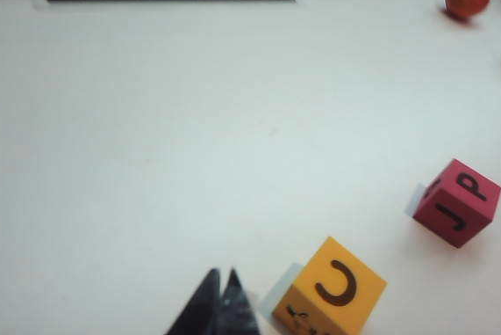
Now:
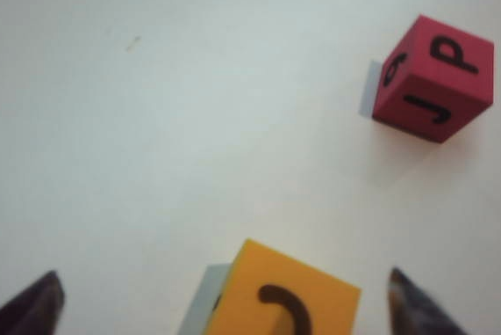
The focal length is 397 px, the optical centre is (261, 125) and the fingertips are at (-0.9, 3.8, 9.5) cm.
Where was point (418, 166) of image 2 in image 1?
[440, 256]
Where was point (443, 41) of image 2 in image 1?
[466, 177]
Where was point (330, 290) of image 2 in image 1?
[369, 276]
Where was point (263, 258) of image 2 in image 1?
[336, 248]
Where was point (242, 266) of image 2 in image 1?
[323, 248]
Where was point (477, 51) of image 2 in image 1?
[488, 188]
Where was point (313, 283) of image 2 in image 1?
[361, 270]
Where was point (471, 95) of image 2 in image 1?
[479, 212]
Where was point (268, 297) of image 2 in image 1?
[335, 266]
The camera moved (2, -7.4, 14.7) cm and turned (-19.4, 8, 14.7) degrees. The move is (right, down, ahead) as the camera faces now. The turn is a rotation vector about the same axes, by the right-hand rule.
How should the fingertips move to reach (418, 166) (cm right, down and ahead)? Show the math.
Same point in image 1: (440, 256)
Lens distortion: small
With the camera's turn undone = (440, 256) rotated by (19.4, -8, -14.7) degrees = (381, 77)
Parallax in y = 77 - 166 = -89 px
Pixels from centre = 77 - 125 = -48 px
Depth = (focal length * move down - pixels from centre * move ahead) / parallax = (397 * (-7.4) - (-48) * 14.7) / (-89) = (-2937.8 - (-705.6)) / (-89) = -2232.2 / (-89) = 25.1 cm
Right of the camera = (x - centre x) * depth / focal length = (418 - 261) * 25.1 / 397 = 9.9 cm
Down from the camera = (y - centre y) * depth / focal length = (166 - 125) * 25.1 / 397 = 2.6 cm
From the fingertips = (right, down, depth) - fingertips = (9.9, 2.6, 25.1) - (-0.9, 3.8, 9.5) = (10.8, -1.2, 15.6) cm
Between the fingers? no
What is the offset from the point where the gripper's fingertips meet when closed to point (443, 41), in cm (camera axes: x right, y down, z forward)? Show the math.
Same point in image 1: (466, 177)
Lens distortion: small
With the camera's turn undone = (466, 177) rotated by (19.4, -8, -14.7) degrees = (395, -3)
Parallax in x = 395 - 443 = -48 px
Pixels from centre = 395 - 261 = 134 px
Depth = (focal length * move right - pixels from centre * move ahead) / parallax = (397 * 2 - 134 * 14.7) / (-48) = (794 - 1969.8) / (-48) = -1175.8 / (-48) = 24.5 cm
Right of the camera = (x - centre x) * depth / focal length = (443 - 261) * 24.5 / 397 = 11.2 cm
Down from the camera = (y - centre y) * depth / focal length = (41 - 125) * 24.5 / 397 = -5.2 cm
From the fingertips = (right, down, depth) - fingertips = (11.2, -5.2, 24.5) - (-0.9, 3.8, 9.5) = (12.1, -9.0, 15.0) cm
Between the fingers? no
